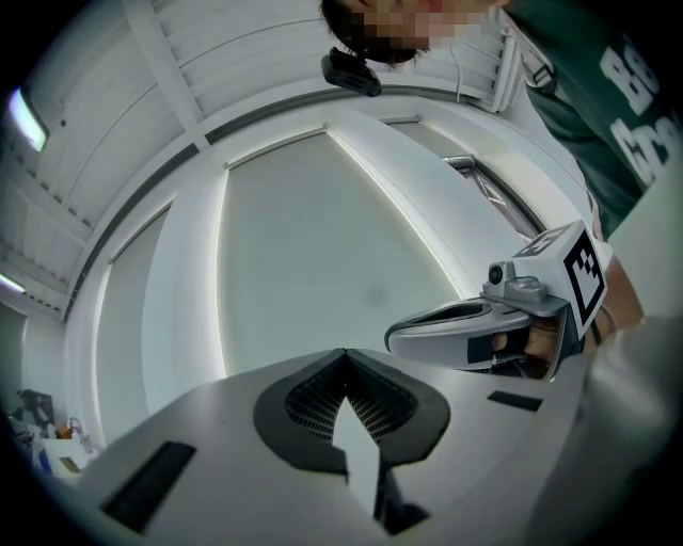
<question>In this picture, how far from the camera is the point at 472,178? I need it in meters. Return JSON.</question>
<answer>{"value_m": 0.822}</answer>
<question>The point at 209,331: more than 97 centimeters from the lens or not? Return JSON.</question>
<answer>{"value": false}</answer>
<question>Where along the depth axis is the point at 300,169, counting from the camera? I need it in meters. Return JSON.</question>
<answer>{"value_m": 0.755}</answer>
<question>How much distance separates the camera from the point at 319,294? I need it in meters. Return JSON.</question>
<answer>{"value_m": 0.464}</answer>
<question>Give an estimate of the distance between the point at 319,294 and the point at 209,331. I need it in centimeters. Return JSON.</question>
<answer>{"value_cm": 39.7}</answer>
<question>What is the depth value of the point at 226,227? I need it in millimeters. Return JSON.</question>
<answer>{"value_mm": 644}</answer>
